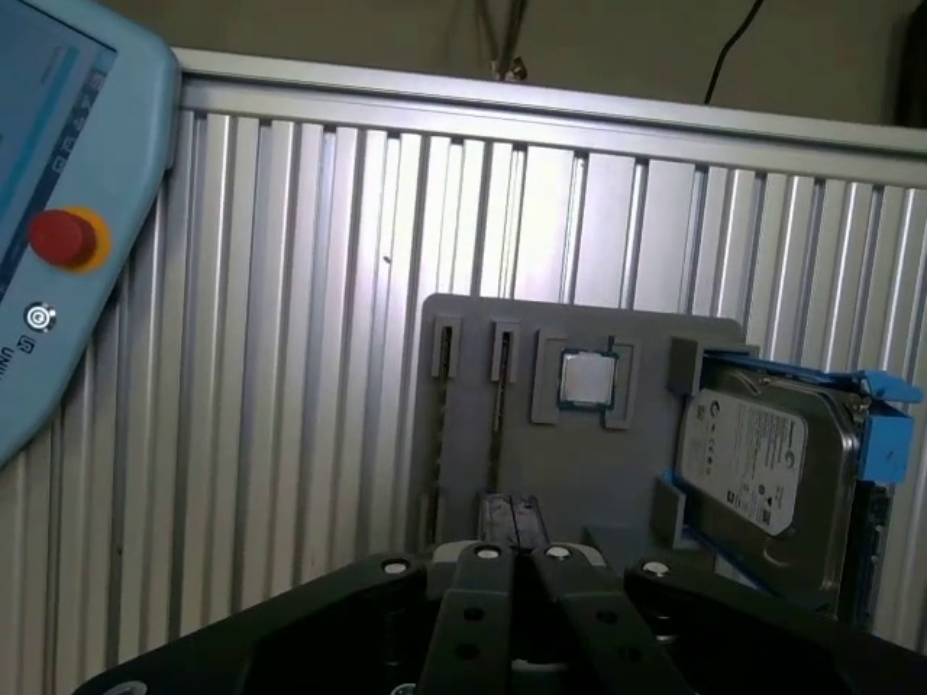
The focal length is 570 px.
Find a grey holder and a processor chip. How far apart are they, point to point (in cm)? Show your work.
Grey holder: at (580, 479), depth: about 37.3 cm
Processor chip: at (584, 378), depth: about 35.5 cm
Offset in the image plane: about 6.7 cm
Depth offset = 37.3 - 35.5 = 1.8 cm
Distance = sqrt(offset in the image plane^2 + depth offset^2) = sqrt(6.7^2 + 1.8^2) = 6.9 cm
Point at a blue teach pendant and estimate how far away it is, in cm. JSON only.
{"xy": [49, 219], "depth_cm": 30.2}
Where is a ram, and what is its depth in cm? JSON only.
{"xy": [496, 419], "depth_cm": 36.2}
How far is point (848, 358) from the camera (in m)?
0.381
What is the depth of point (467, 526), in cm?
37.1
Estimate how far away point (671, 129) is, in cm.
36.4
